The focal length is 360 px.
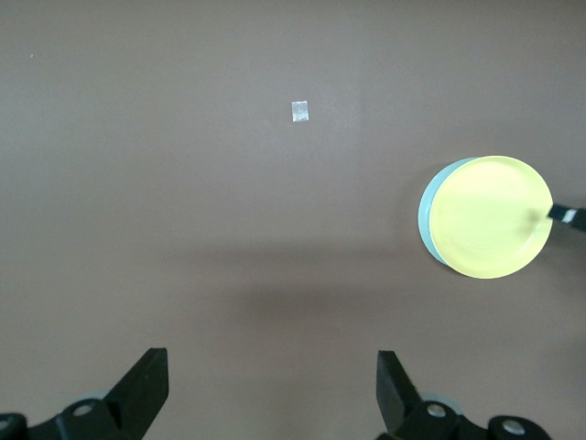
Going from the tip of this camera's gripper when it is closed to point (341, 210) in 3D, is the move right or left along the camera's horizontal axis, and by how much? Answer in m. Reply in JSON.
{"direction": "right", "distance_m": 0.082}

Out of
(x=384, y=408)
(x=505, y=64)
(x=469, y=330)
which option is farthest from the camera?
(x=469, y=330)

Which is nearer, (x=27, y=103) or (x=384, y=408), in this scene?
(x=384, y=408)

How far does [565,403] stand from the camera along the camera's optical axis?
60.9 cm

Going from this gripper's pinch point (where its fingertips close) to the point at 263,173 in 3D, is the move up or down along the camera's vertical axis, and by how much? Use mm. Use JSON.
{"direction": "up", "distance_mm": 141}

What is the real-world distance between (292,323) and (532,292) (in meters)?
0.399

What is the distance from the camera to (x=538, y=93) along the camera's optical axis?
0.526 metres

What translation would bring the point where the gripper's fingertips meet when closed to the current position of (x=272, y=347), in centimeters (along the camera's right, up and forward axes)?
(-3.0, -14.9, 44.1)

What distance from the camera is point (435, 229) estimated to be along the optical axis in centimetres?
53.3

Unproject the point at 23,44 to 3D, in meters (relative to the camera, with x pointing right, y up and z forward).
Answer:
(-0.413, 0.272, 0.534)

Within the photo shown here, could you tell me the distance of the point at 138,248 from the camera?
0.584 m

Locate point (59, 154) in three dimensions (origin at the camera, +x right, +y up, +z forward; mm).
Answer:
(-376, 111, 561)

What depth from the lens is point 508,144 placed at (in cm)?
54.0

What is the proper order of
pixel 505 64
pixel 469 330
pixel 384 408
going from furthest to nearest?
pixel 469 330
pixel 505 64
pixel 384 408

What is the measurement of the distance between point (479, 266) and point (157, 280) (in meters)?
0.517

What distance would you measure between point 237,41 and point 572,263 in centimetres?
63.2

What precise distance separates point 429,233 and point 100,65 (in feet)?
1.836

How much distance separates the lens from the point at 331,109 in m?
0.538

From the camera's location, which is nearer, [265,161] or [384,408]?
[384,408]

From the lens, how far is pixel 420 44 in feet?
1.703

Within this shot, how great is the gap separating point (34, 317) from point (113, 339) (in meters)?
0.141

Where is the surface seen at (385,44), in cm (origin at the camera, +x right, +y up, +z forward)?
(13.2, 26.5, 52.0)

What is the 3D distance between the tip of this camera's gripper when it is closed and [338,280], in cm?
42.7

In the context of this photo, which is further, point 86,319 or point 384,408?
point 86,319

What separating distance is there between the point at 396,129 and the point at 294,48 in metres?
0.195

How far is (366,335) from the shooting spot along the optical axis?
597 millimetres

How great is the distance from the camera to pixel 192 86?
0.538 m
